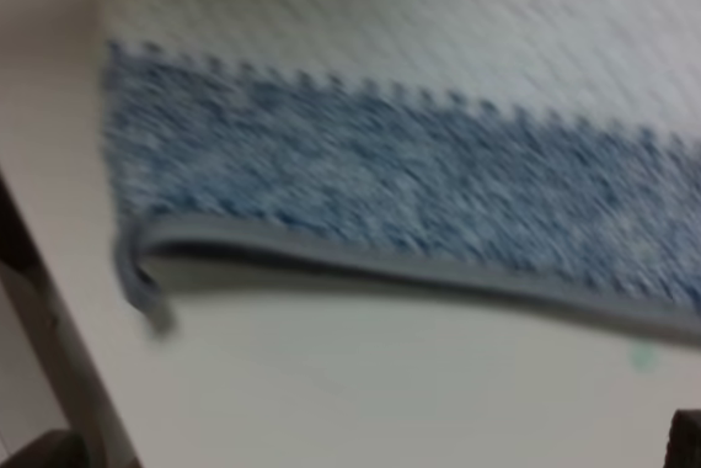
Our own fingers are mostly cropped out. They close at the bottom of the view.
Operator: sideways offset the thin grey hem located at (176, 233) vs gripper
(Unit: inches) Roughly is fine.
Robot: For the thin grey hem located at (176, 233): 2 inches to the left.
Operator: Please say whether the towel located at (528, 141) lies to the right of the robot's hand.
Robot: Yes
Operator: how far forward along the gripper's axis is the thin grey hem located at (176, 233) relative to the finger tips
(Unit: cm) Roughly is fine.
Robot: About 8 centimetres.
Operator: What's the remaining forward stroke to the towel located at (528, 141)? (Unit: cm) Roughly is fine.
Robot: 11 centimetres along the approach axis.
